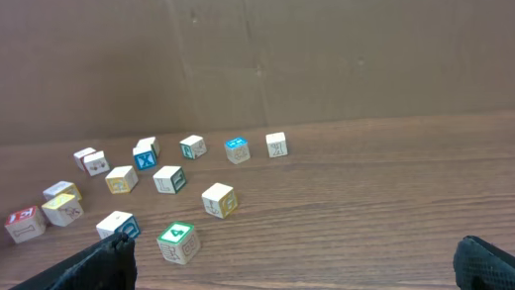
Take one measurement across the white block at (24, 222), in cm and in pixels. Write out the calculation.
True size ~ 3.8 cm
Edges: (20, 210), (30, 237)
Size in the image = sqrt((30 - 20)**2 + (237 - 210)**2) = 29 px
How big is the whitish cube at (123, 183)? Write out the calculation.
True size ~ 4.0 cm
Edges: (118, 167), (126, 192)
Size in the image = sqrt((126 - 118)**2 + (192 - 167)**2) = 26 px
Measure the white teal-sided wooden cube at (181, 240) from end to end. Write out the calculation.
True size ~ 4.4 cm
Edges: (164, 258), (193, 228)
Size in the image = sqrt((193 - 164)**2 + (258 - 228)**2) = 42 px
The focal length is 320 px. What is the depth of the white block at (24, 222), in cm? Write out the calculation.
Depth = focal length * true size / size in the image = 320 * 3.8 / 29 = 41.9 cm
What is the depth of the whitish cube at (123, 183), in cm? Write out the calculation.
Depth = focal length * true size / size in the image = 320 * 4.0 / 26 = 49.2 cm
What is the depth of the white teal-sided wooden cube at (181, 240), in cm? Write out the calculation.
Depth = focal length * true size / size in the image = 320 * 4.4 / 42 = 33.5 cm
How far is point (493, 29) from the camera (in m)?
0.53
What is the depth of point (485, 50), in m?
0.55
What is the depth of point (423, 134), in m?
0.54
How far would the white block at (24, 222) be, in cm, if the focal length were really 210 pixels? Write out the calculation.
Depth = focal length * true size / size in the image = 210 * 3.8 / 29 = 27.5 cm
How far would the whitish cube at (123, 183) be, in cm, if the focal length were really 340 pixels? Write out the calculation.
Depth = focal length * true size / size in the image = 340 * 4.0 / 26 = 52.3 cm
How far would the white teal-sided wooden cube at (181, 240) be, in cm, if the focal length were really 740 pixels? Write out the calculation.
Depth = focal length * true size / size in the image = 740 * 4.4 / 42 = 77.5 cm
